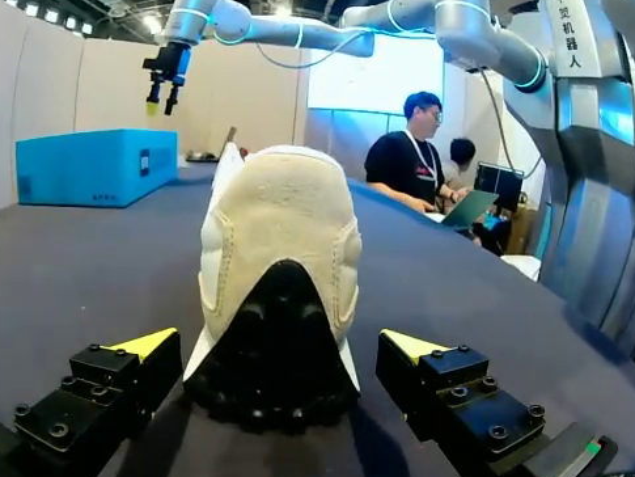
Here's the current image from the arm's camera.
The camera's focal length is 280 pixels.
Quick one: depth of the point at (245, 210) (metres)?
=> Somewhere near 0.095 metres.
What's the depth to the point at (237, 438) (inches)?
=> It's about 4.0 inches away.
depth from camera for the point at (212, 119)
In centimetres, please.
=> The depth is 225.8 centimetres.
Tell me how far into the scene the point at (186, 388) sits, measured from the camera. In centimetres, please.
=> 11.5 centimetres.
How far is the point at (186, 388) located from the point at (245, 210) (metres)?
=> Looks like 0.099 metres.
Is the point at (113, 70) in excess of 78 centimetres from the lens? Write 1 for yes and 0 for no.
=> 1
